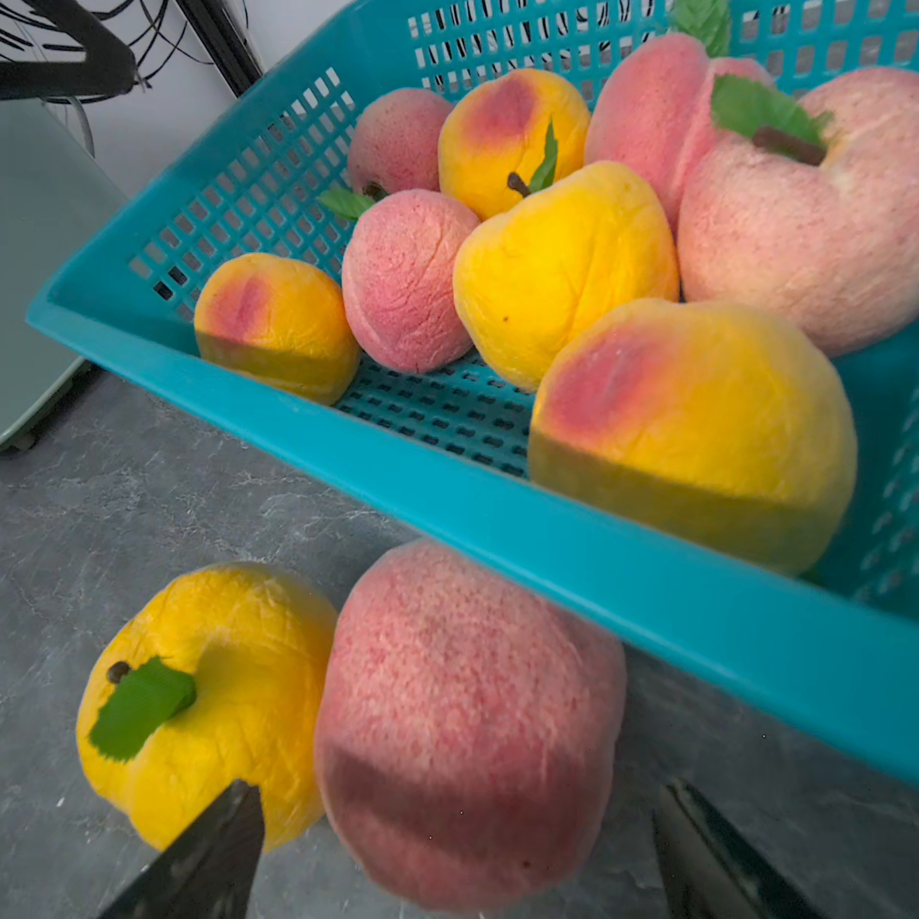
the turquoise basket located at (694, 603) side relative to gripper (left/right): right
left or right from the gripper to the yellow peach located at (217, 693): left
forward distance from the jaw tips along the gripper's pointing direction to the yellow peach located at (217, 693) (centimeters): 3
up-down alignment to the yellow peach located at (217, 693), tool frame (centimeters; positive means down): 2
